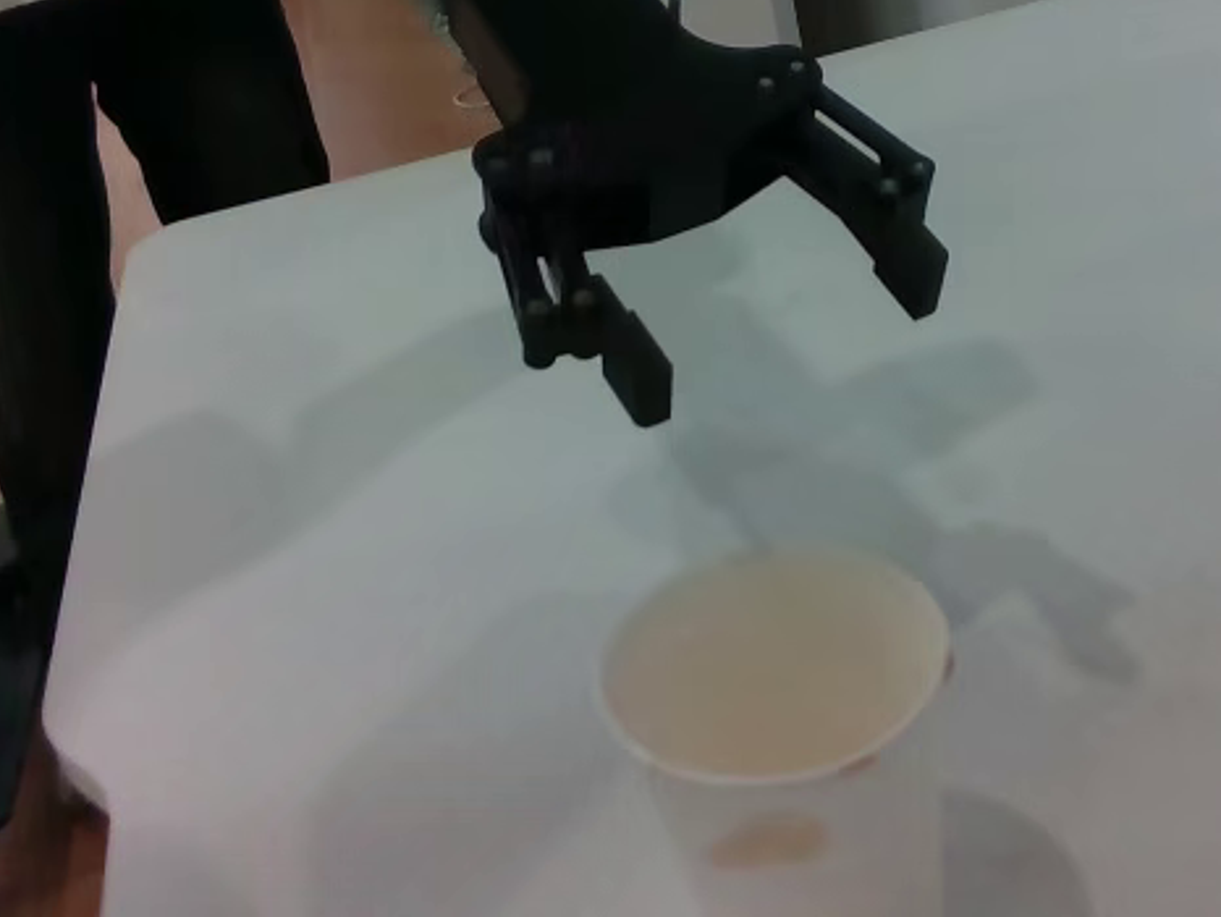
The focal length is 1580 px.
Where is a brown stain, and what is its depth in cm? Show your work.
Location: (779, 839)
Endpoints: (715, 846), (827, 835)
Apparent span = √((827 - 715)² + (846 - 835)²) = 113 px
Physical span ≈ 2.3 cm
Distance from the camera = focal length × physical span / apparent span = 1580 × 2.3 / 113 = 32.2 cm
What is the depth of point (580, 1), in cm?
40.0
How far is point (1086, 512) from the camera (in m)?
0.519
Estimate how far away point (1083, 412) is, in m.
0.569
